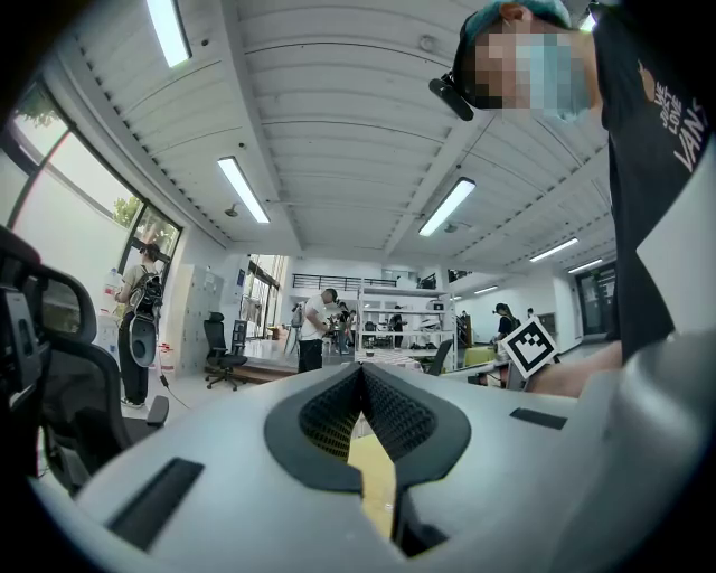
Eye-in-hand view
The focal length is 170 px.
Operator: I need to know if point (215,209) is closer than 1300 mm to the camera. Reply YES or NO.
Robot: NO
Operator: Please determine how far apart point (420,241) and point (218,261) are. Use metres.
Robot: approx. 4.821 m
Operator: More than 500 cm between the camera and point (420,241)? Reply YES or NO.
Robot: NO
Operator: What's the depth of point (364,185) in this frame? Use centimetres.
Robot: approx. 216.1 cm
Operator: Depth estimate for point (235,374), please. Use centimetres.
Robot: approx. 249.4 cm
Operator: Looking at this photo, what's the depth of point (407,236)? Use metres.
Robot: approx. 3.482 m
